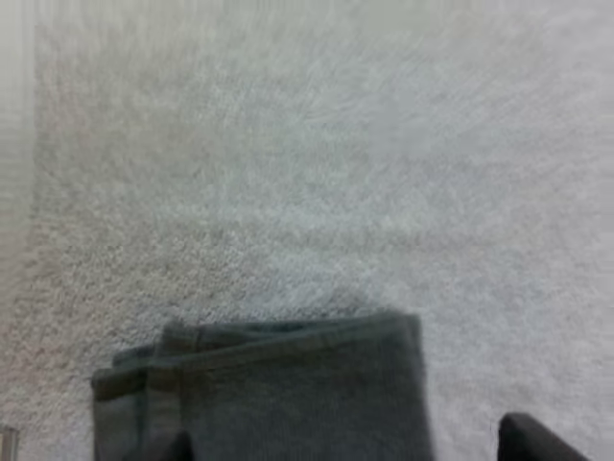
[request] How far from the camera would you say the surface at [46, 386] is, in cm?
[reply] about 28.2 centimeters
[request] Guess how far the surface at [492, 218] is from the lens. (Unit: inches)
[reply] about 12.8 inches
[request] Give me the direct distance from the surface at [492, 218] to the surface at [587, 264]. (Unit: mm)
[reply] about 60 millimeters
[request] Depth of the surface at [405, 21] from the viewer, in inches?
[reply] about 13.1 inches
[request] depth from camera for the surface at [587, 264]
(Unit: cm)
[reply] about 33.0 centimeters
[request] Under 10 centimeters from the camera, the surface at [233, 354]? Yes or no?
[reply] no
